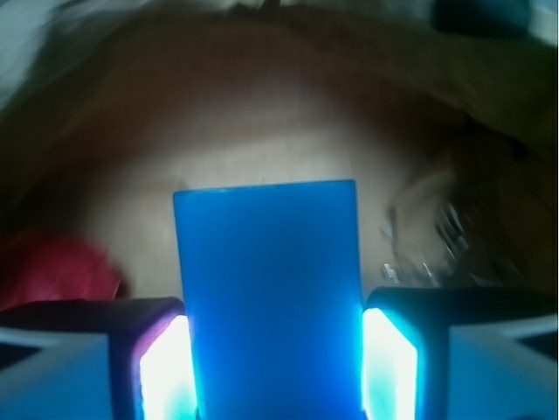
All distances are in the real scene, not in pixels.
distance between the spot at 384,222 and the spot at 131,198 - 13.3cm
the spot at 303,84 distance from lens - 14.3cm
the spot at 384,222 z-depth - 15.0cm
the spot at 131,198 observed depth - 14.8cm
